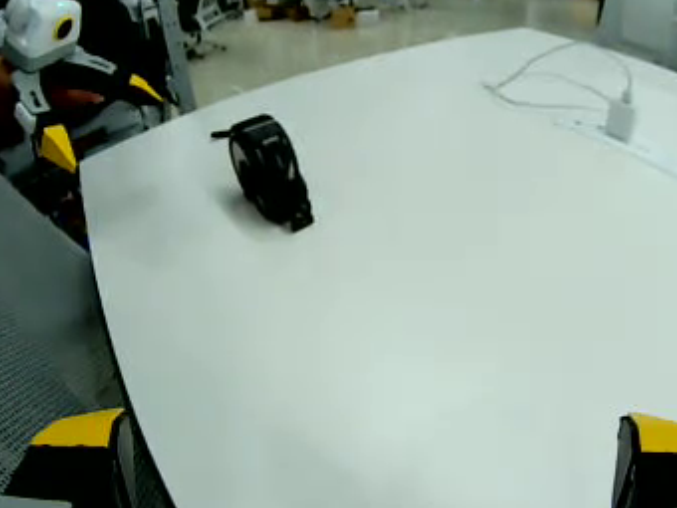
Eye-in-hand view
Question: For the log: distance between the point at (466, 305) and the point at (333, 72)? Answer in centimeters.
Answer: 56

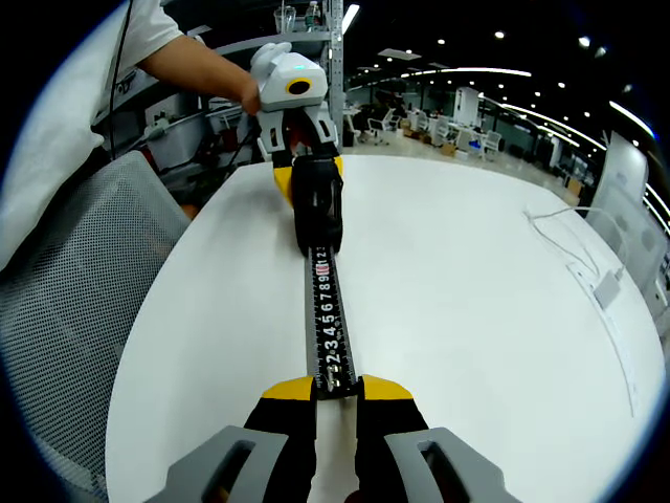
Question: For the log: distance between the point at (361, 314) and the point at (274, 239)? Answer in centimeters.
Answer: 13

